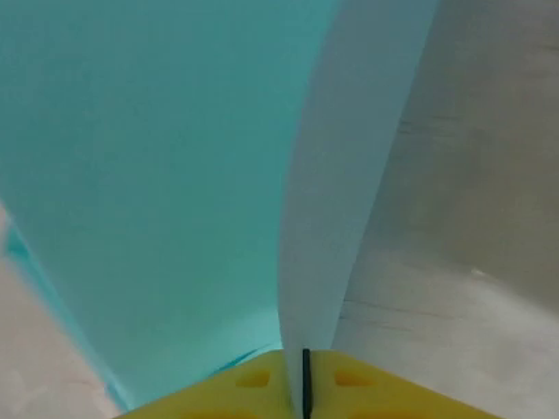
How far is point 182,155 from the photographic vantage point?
0.143 m

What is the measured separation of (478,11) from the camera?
9.1 centimetres

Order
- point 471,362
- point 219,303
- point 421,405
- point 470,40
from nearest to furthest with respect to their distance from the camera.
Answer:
point 421,405 → point 470,40 → point 471,362 → point 219,303

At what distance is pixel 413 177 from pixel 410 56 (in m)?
0.024

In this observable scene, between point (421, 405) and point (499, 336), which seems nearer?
point (421, 405)

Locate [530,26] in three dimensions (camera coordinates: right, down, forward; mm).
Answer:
(42, -31, 87)

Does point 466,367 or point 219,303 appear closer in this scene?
point 466,367

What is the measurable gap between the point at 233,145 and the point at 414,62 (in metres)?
0.051

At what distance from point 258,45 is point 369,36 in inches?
1.06

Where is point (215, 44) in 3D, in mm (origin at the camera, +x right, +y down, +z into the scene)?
(-15, -39, 125)

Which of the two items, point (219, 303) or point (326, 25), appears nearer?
point (326, 25)

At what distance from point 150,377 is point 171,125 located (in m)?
0.094

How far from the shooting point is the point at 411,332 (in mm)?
122

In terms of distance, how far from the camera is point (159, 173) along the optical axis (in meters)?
0.151

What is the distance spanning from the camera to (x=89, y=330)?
199mm

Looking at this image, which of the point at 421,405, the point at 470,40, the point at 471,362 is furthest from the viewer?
the point at 471,362

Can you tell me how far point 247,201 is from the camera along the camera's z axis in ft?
0.448

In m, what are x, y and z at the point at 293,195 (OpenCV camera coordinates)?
(0.003, -0.004, 0.127)

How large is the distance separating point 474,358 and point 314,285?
40 millimetres

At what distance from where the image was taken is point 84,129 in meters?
0.162

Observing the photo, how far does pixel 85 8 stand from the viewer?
0.145 m

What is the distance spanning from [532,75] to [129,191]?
11.5 centimetres

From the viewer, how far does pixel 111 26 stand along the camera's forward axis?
141 millimetres
